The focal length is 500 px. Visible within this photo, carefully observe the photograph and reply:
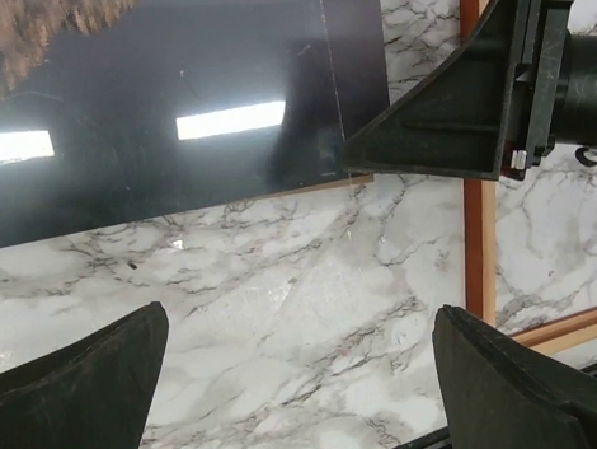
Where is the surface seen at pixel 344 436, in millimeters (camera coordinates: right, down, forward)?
(34, 156, 354)

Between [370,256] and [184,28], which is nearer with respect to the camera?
[184,28]

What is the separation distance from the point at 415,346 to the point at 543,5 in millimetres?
245

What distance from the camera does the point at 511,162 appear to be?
0.250m

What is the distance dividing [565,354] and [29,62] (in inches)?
18.97

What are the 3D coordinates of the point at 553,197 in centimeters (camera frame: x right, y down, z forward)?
(22.4, -2.4, 42.8)

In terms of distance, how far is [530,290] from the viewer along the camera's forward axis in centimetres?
42.5

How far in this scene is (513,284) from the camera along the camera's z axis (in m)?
0.416

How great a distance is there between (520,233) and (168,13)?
316mm

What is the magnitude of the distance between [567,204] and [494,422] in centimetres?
40.1

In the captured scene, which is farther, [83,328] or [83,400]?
[83,328]

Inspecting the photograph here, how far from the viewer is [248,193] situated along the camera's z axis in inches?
12.00

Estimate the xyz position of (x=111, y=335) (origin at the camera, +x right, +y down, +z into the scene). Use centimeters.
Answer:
(-4.3, 2.6, 11.5)

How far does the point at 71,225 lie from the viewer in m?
0.265

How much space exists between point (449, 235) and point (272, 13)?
0.202 metres

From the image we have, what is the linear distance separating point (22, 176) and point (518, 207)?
1.175 ft

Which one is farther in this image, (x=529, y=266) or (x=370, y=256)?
(x=529, y=266)

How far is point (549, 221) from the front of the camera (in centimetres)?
42.8

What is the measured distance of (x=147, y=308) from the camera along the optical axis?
142 mm

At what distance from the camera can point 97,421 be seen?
0.102 m

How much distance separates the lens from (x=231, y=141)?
29.8cm

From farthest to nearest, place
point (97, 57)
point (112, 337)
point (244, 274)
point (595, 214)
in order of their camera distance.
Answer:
point (595, 214)
point (244, 274)
point (97, 57)
point (112, 337)

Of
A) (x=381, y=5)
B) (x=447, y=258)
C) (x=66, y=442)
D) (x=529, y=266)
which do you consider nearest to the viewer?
(x=66, y=442)
